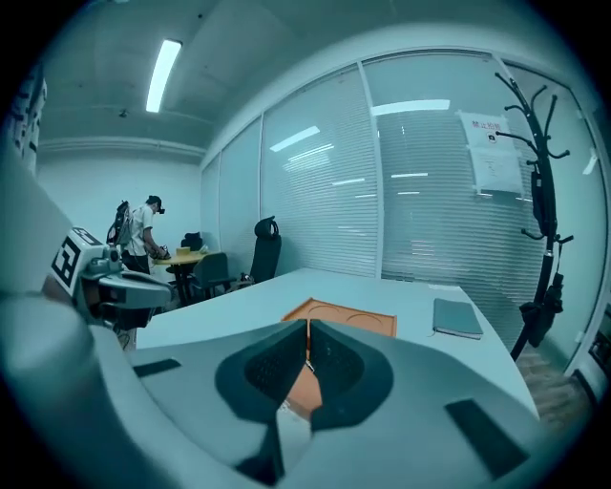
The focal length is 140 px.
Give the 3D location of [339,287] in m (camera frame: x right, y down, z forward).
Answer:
(0.164, 0.210, 0.714)

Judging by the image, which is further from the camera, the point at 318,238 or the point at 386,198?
the point at 318,238

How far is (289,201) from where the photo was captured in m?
1.18

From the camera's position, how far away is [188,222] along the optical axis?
2.38 m

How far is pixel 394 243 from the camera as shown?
761mm

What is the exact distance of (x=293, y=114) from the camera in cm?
106.7

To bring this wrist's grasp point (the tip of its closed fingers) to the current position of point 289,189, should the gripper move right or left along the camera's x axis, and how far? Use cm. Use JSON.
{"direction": "left", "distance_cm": 14.1}

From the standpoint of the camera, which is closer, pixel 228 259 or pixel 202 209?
pixel 228 259

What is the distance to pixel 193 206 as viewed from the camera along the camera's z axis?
95.80 inches

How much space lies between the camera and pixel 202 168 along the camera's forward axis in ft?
7.76

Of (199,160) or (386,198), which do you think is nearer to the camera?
(386,198)

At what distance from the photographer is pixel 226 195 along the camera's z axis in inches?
71.20

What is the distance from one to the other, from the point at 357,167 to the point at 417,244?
58.9 cm

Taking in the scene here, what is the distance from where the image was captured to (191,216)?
241.8 centimetres

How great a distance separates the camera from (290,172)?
114.4 cm

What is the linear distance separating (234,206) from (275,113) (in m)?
1.20

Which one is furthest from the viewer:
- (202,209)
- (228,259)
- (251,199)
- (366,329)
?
(202,209)

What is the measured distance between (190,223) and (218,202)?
107.1cm

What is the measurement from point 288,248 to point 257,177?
2.826 ft

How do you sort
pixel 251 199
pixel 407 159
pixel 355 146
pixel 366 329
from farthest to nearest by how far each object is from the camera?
pixel 251 199
pixel 355 146
pixel 407 159
pixel 366 329

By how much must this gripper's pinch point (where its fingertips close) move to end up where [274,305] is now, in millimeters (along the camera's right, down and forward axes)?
(-123, 181, 433)

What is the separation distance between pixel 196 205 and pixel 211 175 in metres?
0.80

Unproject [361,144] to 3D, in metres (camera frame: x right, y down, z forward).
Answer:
(0.350, -0.658, 0.790)

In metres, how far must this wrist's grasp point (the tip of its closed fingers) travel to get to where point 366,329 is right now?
0.26

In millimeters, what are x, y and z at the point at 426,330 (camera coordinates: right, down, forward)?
(347, 248, 313)

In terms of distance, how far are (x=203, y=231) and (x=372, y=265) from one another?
2.93 m

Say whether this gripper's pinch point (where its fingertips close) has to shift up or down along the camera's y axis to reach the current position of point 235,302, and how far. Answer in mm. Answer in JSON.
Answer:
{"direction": "down", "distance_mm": 182}
